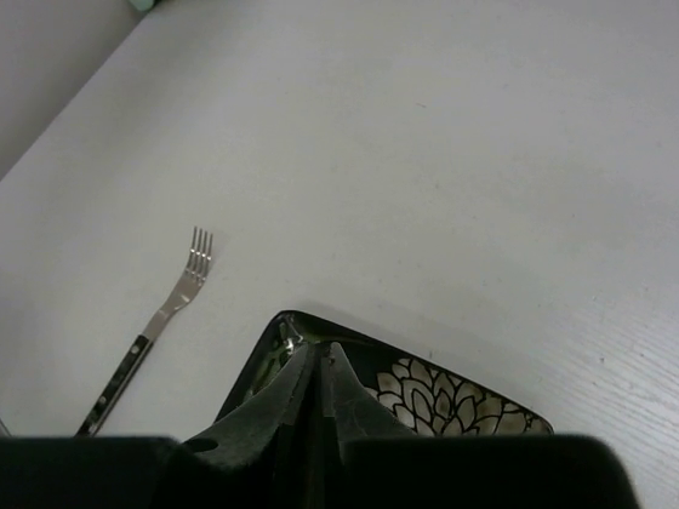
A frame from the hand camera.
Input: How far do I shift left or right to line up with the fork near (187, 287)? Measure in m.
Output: 0.118 to the left
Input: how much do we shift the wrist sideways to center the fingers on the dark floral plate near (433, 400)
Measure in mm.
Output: 63 to the right
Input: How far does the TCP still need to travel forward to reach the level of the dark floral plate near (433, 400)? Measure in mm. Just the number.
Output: 53
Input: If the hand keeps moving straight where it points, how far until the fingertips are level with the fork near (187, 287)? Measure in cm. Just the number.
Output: 17.9
